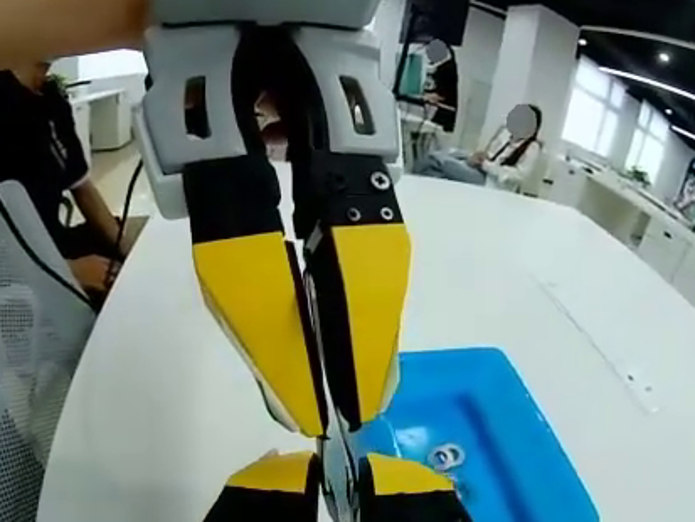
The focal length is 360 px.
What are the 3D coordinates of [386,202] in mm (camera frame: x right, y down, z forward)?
(10, -15, 91)

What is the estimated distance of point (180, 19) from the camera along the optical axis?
0.087 meters

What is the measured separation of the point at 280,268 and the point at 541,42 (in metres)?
4.708

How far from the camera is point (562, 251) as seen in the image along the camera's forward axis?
64.3 cm

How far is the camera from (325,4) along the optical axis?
97 mm

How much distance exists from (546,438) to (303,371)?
8.29 inches

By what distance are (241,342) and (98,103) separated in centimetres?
430.9

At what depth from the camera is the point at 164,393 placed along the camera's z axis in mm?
230

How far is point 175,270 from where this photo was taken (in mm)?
369

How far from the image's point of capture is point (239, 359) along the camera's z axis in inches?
10.89

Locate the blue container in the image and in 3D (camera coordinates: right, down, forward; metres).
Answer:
[530,475], at (0.132, 0.149, 0.194)

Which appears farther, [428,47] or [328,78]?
[428,47]

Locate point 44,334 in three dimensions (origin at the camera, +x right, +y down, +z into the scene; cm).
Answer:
(-27.2, 5.8, 22.8)

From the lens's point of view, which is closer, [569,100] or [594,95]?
[569,100]

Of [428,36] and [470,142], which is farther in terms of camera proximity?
[470,142]

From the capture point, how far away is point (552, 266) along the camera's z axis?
56.2 centimetres

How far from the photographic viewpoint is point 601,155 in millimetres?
4494

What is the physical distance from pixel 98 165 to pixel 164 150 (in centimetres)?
382.1
